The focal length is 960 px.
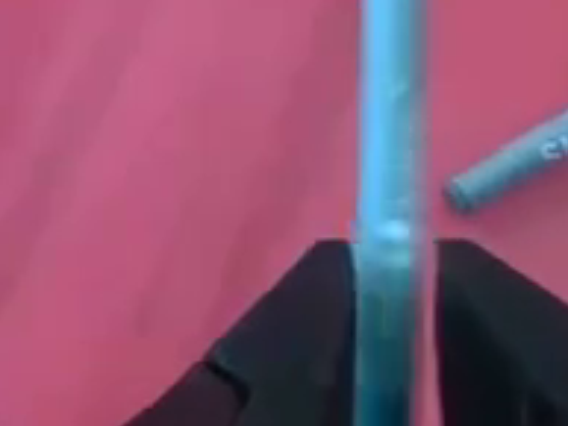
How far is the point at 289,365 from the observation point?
75 mm

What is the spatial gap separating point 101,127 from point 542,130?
8.8 centimetres

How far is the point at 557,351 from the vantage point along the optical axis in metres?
0.078

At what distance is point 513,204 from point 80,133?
0.089m

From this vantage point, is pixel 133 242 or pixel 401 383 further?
pixel 133 242

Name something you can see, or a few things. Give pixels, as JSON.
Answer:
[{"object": "pale blue-grey crayon", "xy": [392, 89]}]

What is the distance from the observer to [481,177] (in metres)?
0.184

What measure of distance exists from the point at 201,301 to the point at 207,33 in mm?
55

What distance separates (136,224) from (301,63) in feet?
0.154

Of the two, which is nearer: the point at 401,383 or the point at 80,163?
the point at 401,383

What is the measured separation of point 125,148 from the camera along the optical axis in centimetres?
19.4

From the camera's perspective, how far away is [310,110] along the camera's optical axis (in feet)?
0.641

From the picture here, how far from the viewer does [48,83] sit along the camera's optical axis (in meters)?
0.196

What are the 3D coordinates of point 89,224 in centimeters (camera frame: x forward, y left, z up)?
(19.2, 3.8, -0.2)

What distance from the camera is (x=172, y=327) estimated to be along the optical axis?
0.619ft

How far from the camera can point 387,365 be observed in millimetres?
99

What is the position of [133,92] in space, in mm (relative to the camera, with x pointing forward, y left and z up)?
(196, 31, 25)
